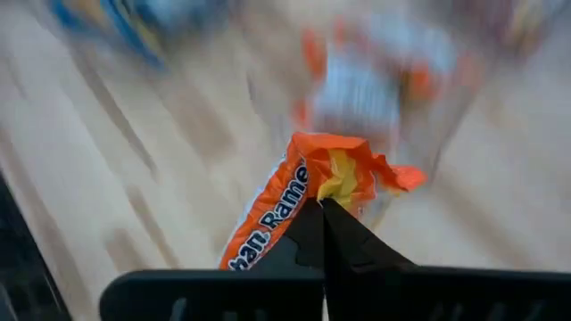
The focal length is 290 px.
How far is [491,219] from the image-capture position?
0.290 m

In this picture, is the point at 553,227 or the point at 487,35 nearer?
the point at 553,227

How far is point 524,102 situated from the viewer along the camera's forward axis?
0.324 meters

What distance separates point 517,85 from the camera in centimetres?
32.9

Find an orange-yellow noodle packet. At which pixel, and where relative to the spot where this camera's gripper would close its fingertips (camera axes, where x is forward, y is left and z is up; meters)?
[294,201], offset (0.006, 0.006, 0.003)

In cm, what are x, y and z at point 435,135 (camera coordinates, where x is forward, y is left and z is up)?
(31.4, -16.7, 2.9)

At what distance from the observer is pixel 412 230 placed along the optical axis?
287mm

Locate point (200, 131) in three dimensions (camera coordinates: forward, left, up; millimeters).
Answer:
(315, 92, 33)

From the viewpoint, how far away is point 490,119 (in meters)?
0.318

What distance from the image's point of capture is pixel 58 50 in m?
0.342

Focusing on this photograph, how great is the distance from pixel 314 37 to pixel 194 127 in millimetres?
179

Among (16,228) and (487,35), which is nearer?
(16,228)

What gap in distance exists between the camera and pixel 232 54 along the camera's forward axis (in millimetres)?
340

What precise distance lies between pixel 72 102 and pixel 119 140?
0.076 m

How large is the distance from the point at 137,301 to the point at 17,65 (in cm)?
44.3

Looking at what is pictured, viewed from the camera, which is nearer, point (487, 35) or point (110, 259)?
point (110, 259)

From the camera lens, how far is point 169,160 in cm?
30.6

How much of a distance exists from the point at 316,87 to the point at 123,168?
0.228 metres
